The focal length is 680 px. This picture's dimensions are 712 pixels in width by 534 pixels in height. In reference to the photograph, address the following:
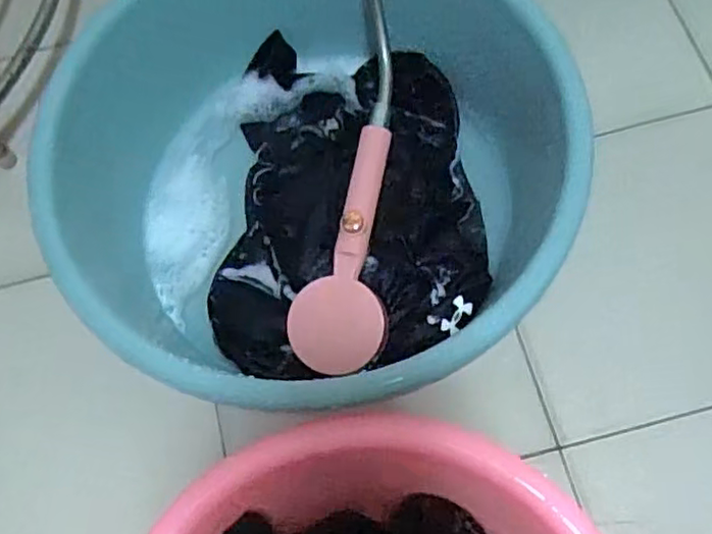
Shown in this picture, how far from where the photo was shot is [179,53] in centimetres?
66.8

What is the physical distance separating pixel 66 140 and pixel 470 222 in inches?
14.65

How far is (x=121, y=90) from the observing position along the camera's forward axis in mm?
636

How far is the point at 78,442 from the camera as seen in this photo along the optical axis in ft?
2.33

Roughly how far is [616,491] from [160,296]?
18.40 inches

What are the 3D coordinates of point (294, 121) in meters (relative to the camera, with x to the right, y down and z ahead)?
(-0.066, -0.156, 0.729)

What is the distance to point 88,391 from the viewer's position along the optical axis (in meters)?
0.72

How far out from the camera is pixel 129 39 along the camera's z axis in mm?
609

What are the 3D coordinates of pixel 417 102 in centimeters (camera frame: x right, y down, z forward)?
(6.5, -17.5, 72.3)

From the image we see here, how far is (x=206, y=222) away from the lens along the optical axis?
0.70 metres

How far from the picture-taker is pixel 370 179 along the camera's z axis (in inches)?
25.09

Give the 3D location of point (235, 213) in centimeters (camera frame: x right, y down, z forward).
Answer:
(-12.6, -5.6, 70.8)

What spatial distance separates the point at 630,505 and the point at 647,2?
57.6cm

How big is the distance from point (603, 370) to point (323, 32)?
44.6cm

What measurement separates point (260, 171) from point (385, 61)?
0.17 metres

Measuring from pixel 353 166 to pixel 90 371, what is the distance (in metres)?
0.36

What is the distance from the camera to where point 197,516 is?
488mm

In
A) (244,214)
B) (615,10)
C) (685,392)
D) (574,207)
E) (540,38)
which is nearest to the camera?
(574,207)

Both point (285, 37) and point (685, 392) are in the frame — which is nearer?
point (685, 392)

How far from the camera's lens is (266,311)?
65.3 centimetres

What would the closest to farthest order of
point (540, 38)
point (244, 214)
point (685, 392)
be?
point (540, 38)
point (685, 392)
point (244, 214)

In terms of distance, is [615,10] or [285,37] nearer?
[285,37]

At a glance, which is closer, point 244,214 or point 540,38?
point 540,38
